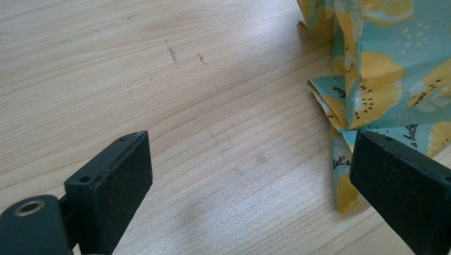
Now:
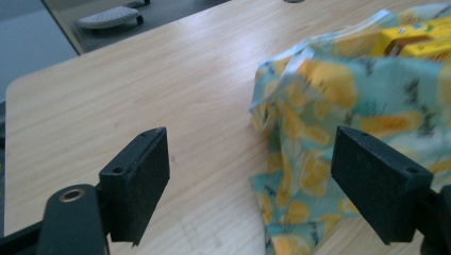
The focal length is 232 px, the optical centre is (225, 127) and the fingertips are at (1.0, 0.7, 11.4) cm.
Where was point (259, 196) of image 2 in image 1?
[323, 100]
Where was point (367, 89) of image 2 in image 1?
out of view
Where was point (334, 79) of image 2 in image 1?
out of view
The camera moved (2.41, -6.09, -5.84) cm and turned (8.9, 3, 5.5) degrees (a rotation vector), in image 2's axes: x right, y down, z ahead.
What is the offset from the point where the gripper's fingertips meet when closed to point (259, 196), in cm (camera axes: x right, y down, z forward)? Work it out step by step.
In image 1: (323, 100)
Lens distortion: small
Corrected for the turn = (323, 100) rotated by (-8.9, -3, -5.5) degrees = (307, 128)
Disparity in y = 128 - 196 = -68 px
Pixels from centre = 128 - 127 = 1 px
Depth = (focal length × move down - pixels from centre × move ahead) / disparity = (232 × (-6.09) - 1 × (-5.84)) / (-68) = (-1412.88 - (-5.84)) / (-68) = -1407.04 / (-68) = 20.7 cm
Right of the camera = (x - centre x) × depth / focal length = (259 - 225) × 20.7 / 232 = 3.0 cm
Down from the camera = (y - centre y) × depth / focal length = (196 - 127) × 20.7 / 232 = 6.2 cm
From the fingertips = (right, down, depth) - fingertips = (3.0, 6.2, 20.7) - (1.0, 0.7, 11.4) = (2.0, 5.5, 9.3) cm
Between the fingers? no
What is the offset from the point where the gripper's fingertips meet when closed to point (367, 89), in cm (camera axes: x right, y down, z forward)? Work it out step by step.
In image 1: out of view, so can't triangulate
Depth ≈ 16.1 cm
Right of the camera = (x - centre x) × depth / focal length = (367 - 225) × 16.1 / 232 = 9.9 cm
Down from the camera = (y - centre y) × depth / focal length = (89 - 127) × 16.1 / 232 = -2.6 cm
From the fingertips = (right, down, depth) - fingertips = (9.9, -2.6, 16.1) - (1.0, 0.7, 11.4) = (8.9, -3.3, 4.7) cm
Between the fingers? no
